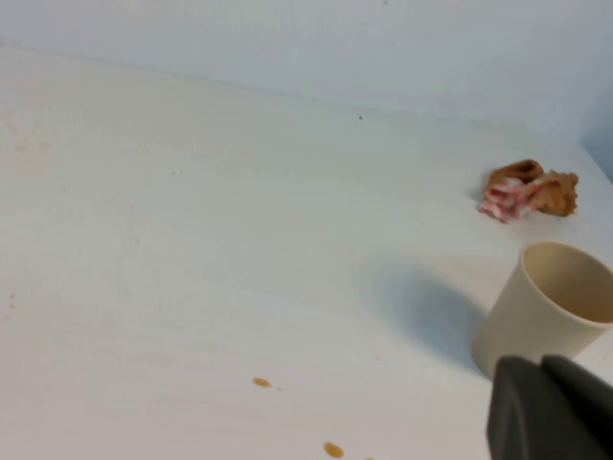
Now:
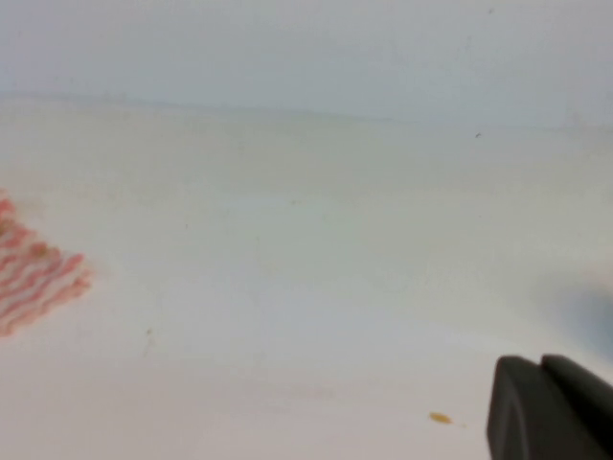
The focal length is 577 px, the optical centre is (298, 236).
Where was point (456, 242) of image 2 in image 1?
[313, 225]
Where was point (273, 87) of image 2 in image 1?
[169, 46]
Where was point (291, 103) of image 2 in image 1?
[187, 64]
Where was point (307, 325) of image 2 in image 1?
[162, 293]
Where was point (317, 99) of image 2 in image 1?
[212, 63]
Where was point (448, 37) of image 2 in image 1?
[340, 24]
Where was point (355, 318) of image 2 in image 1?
[207, 290]
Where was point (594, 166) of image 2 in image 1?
[452, 161]
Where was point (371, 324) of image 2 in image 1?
[220, 296]
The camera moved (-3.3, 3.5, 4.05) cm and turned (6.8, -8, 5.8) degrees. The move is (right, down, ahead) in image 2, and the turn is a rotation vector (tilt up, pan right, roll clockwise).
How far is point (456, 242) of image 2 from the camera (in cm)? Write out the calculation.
Same point in image 1: (313, 225)
Lens distortion: small
Without the rotation = (313, 225) rotated by (-6.8, 8, -5.8) degrees = (397, 288)
Parallax in x = 397 - 456 = -59 px
Pixels from centre = 397 - 298 = 99 px
Depth = (focal length * move right - pixels from centre * move ahead) / parallax = (577 * (-3.3) - 99 * 4.05) / (-59) = (-1904.1 - 400.95) / (-59) = -2305.05 / (-59) = 39.1 cm
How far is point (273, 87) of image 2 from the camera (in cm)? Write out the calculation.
Same point in image 1: (169, 46)
Lens distortion: small
Without the rotation = (169, 46) rotated by (-6.8, 8, -5.8) degrees = (240, 132)
Parallax in y = 132 - 87 = 45 px
Pixels from centre = 132 - 236 = -104 px
Depth = (focal length * move down - pixels from centre * move ahead) / parallax = (577 * 3.5 - (-104) * 4.05) / 45 = (2019.5 - (-421.2)) / 45 = 2440.7 / 45 = 54.2 cm
